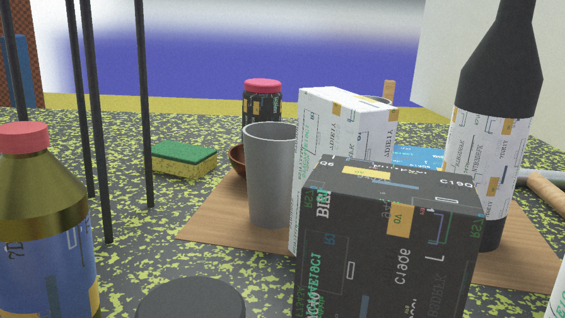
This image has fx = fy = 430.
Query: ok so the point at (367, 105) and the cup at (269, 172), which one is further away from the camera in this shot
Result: the cup at (269, 172)
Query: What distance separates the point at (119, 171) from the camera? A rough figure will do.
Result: 0.62 meters
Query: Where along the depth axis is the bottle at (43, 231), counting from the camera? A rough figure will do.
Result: 0.27 meters
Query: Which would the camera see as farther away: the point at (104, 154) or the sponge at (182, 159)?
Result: the sponge at (182, 159)
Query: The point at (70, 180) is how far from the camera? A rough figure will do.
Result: 0.29 meters
